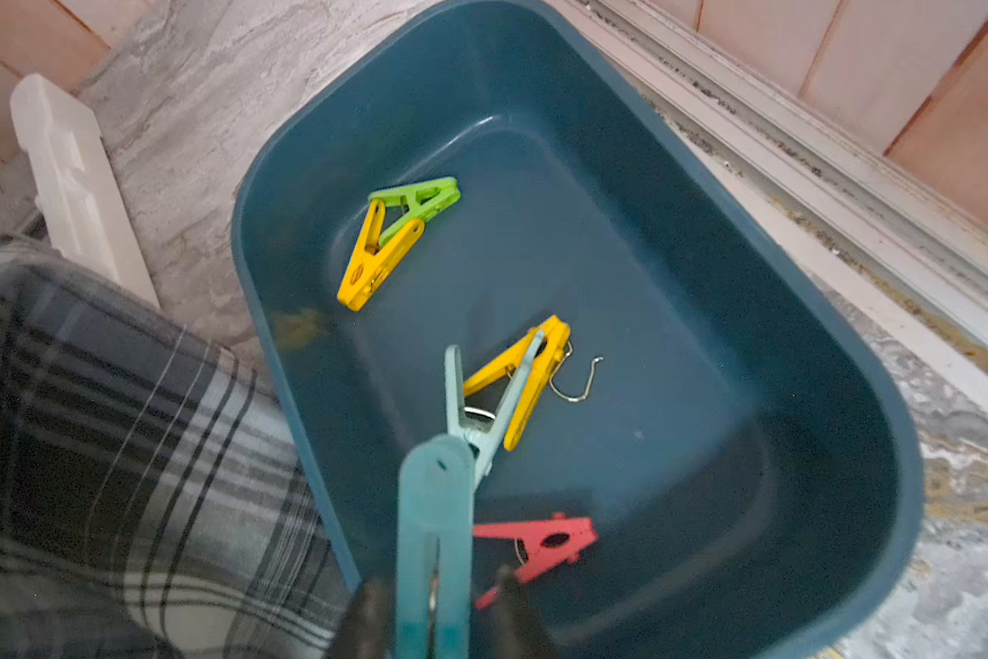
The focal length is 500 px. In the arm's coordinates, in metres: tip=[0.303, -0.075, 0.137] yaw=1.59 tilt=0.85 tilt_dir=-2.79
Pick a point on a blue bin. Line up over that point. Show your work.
Blue bin: pixel (902, 482)
Where the gripper would land: (446, 605)
Offset right in the picture ≈ 0.098 m
Offset up in the picture ≈ 0.023 m
Picture right, in the arm's axes = (cos(yaw), sin(yaw)) = (cos(1.59), sin(1.59)) = (-0.019, 1.000)
Picture up, in the arm's axes = (-sin(yaw), cos(yaw)) = (-1.000, -0.019)
Move = offset right * picture right + offset up * picture up = 0.098 * (-0.019, 1.000) + 0.023 * (-1.000, -0.019) = (-0.025, 0.098) m
Target = tip + move = (0.303, -0.075) + (-0.025, 0.098) = (0.278, 0.023) m
Length of the move = sqrt((-0.025)^2 + 0.098^2) = 0.101 m
Lined up already (within 0.02 m)? 0.101 >= 0.02, so no
